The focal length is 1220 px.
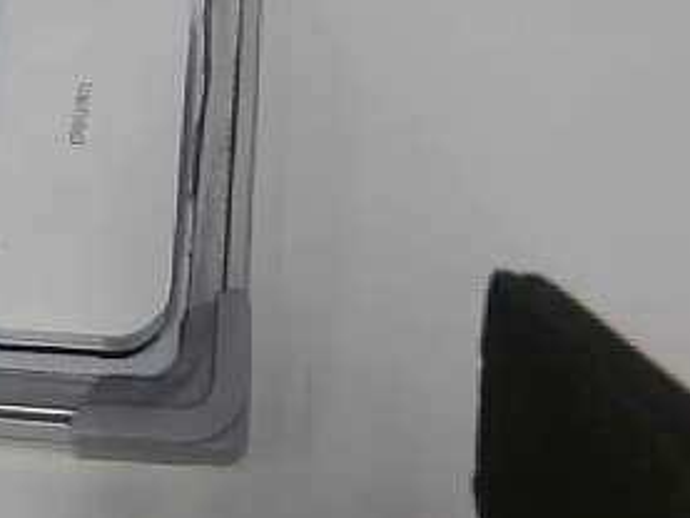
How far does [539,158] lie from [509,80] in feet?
0.105

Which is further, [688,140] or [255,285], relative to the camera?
[688,140]

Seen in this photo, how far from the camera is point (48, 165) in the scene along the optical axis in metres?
0.353

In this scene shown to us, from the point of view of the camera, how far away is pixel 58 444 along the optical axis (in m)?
0.340

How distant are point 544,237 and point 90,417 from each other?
0.152m

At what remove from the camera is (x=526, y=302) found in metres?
0.116

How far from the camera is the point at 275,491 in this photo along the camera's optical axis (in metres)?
0.343

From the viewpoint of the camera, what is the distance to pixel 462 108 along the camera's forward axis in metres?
0.415

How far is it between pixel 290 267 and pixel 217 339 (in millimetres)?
39

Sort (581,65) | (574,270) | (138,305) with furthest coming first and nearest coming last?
(581,65)
(574,270)
(138,305)

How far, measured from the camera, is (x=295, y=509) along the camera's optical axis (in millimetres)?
342

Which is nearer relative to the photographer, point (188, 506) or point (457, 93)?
point (188, 506)

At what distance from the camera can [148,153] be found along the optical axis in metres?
0.360

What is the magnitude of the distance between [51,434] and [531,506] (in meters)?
0.243

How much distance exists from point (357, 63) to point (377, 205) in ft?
0.189

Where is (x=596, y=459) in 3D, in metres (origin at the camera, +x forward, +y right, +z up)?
(0.101, 0.019, -0.015)

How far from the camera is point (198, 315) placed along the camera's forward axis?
0.354 meters

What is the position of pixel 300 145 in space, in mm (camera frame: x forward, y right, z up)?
(400, -14, 37)

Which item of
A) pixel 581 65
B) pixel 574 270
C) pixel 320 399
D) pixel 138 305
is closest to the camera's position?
pixel 138 305

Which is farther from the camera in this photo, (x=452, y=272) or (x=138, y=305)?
(x=452, y=272)

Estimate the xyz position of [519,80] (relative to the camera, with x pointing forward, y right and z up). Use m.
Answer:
(0.424, 0.059, 0.061)

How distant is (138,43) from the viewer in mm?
384

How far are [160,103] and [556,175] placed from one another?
0.130 metres
